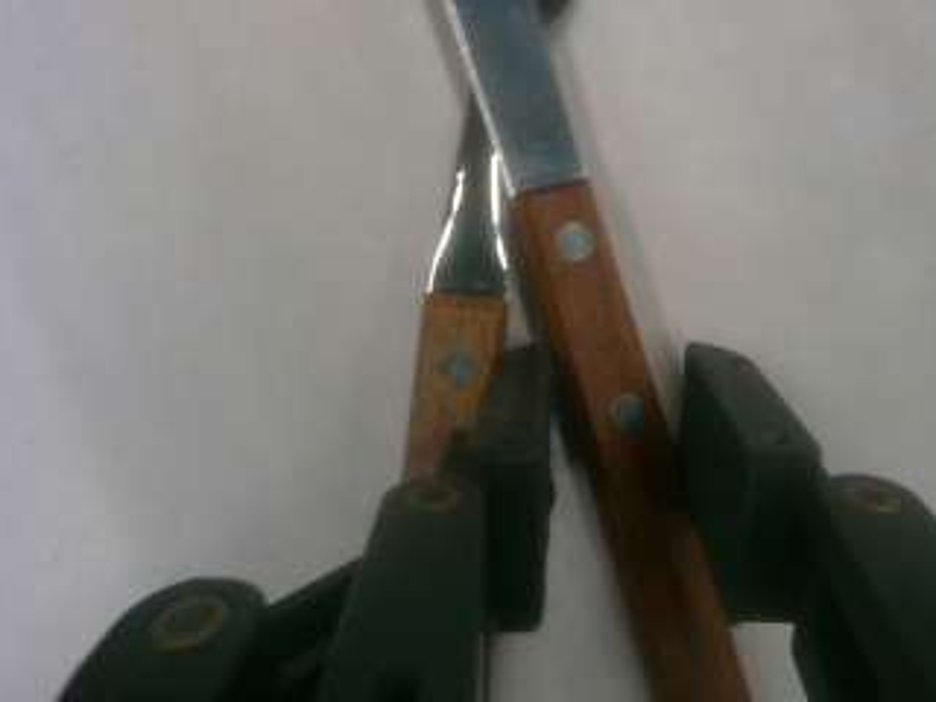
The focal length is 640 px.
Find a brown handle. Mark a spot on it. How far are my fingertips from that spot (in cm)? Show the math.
Where the fingertips would meet: pixel (611, 388), depth ≈ 11.2 cm
Brown handle: pixel (682, 639), depth ≈ 8.6 cm
Ahead = object depth - fingertip depth = 8.6 - 11.2 = -2.6 cm
Right of the fingertips ≈ 0.8 cm
Down from the fingertips ≈ 3.3 cm
Total distance = √(ahead² + right² + down²) = √((-2.6)² + 0.8² + 3.3²) = 4.3 cm
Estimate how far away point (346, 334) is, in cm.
11.0
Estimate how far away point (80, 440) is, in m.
0.110
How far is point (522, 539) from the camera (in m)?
0.070
